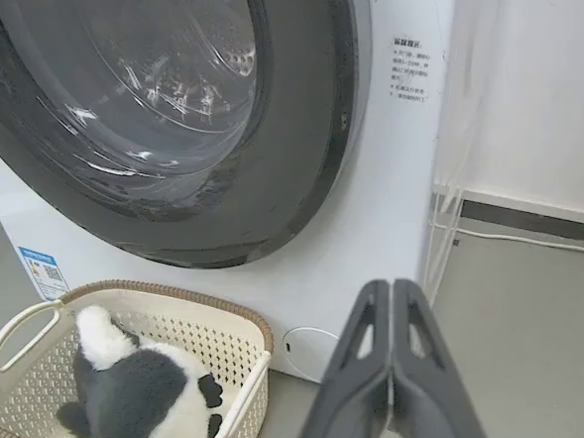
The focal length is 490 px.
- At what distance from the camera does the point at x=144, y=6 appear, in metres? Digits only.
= 0.519
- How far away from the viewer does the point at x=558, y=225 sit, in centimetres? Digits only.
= 92.1
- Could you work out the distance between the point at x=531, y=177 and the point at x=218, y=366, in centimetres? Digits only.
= 67.6
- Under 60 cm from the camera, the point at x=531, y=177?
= no
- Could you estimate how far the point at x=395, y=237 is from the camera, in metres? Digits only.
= 0.475
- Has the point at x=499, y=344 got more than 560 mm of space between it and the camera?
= yes
